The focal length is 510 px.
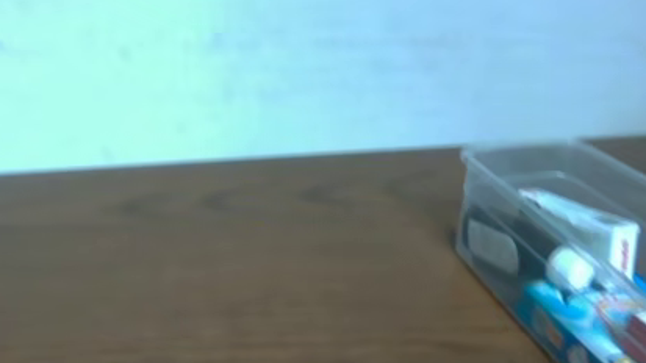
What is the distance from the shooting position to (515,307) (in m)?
0.405

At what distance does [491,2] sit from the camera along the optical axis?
619 mm

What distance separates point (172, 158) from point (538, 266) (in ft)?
1.373

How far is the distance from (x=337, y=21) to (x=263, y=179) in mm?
196

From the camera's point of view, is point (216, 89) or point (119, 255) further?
point (216, 89)

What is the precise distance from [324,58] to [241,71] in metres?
0.097

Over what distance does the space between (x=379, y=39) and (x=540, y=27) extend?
0.685ft

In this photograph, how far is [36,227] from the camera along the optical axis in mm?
478

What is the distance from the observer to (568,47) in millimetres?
672

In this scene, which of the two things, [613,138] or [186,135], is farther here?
[613,138]

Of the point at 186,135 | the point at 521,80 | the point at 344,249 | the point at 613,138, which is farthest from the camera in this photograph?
the point at 613,138

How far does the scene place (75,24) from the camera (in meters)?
0.517

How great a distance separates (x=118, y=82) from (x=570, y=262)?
0.471m

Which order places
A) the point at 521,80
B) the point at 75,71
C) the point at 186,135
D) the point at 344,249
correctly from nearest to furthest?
the point at 344,249, the point at 75,71, the point at 186,135, the point at 521,80

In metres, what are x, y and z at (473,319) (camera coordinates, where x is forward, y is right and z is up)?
(0.404, 0.119, -0.110)

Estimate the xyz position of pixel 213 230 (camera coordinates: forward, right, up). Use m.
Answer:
(0.492, -0.108, -0.049)

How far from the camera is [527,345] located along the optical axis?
38.3 cm

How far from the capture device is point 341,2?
22.66 inches

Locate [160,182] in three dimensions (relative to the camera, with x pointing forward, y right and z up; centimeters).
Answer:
(57.3, -18.6, -0.1)

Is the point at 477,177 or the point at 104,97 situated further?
the point at 104,97

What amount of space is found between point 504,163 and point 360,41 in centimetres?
22.6

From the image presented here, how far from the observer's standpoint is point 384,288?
43.0 cm

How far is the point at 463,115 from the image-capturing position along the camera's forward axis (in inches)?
26.71
